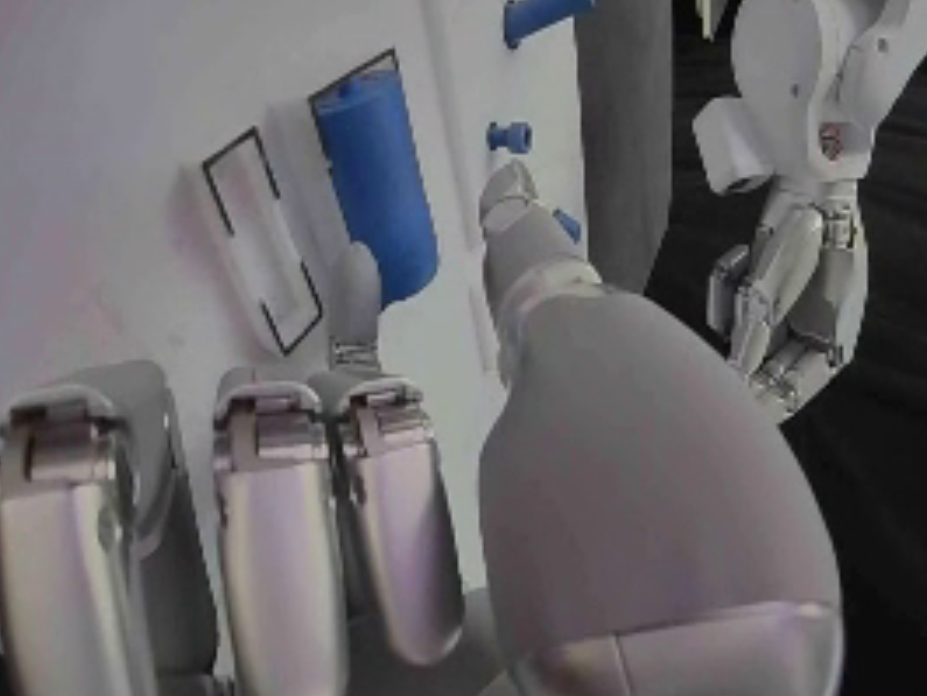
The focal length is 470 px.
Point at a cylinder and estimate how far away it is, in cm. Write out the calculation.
Pixel: (383, 173)
Opposite edges: (339, 192), (420, 172)
Size in pixels = √((420 - 339)² + (192 - 172)²) = 83 px
True size ≈ 2.6 cm
Depth = focal length × true size / size in pixels = 470 × 2.6 / 83 = 14.7 cm
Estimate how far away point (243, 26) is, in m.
0.119
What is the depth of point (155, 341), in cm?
11.3
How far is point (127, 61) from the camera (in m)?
0.094
